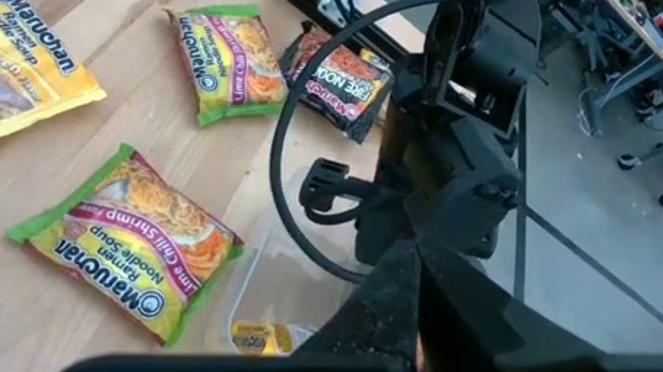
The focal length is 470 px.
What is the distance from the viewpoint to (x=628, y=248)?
9.656 ft

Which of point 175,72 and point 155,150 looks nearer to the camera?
point 155,150

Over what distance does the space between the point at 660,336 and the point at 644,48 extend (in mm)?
2129

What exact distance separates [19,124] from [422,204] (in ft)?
1.091

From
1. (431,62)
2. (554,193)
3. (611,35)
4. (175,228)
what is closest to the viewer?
(431,62)

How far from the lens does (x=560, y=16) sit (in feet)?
8.809

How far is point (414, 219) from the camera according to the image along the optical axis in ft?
1.033

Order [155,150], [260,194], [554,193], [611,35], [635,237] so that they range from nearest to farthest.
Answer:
[155,150] → [260,194] → [554,193] → [635,237] → [611,35]

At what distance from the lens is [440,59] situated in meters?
0.309

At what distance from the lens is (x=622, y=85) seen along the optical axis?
336.7cm

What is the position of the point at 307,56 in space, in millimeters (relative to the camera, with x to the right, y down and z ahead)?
(-30, -168, 614)

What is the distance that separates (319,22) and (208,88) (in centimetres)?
26.1

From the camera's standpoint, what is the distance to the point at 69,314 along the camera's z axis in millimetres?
380

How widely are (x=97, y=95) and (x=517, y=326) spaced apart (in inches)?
18.32

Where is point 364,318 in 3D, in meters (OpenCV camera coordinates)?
(0.005, 0.019, 0.067)

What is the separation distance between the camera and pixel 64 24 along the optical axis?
482mm

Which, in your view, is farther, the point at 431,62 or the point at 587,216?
the point at 587,216

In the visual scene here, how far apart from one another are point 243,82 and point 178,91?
69 millimetres

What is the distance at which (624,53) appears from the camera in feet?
12.079

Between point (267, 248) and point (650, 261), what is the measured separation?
339.5 centimetres

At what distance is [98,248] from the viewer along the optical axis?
382mm

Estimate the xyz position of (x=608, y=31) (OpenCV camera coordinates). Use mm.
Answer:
(2249, -1258, 3651)

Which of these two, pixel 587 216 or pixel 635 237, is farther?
pixel 635 237
